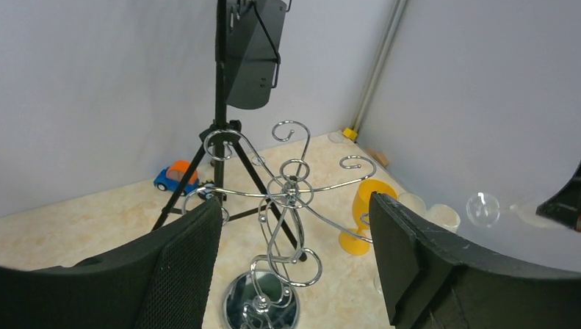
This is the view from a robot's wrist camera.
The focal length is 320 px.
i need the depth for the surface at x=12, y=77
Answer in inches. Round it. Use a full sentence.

The distance from the camera to the surface at x=12, y=77 is 20 in.

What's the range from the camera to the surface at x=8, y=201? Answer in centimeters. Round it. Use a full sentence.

The surface at x=8, y=201 sits 63 cm from the camera.

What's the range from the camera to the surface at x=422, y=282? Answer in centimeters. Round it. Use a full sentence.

Measured from the camera, the surface at x=422, y=282 is 9 cm away.

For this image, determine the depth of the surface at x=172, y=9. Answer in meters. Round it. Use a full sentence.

In this image, the depth of the surface at x=172, y=9 is roughly 0.57 m.

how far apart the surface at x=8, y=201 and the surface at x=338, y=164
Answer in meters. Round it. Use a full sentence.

The distance from the surface at x=8, y=201 to the surface at x=338, y=164 is 0.77 m.

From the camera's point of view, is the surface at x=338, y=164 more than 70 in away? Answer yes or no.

No

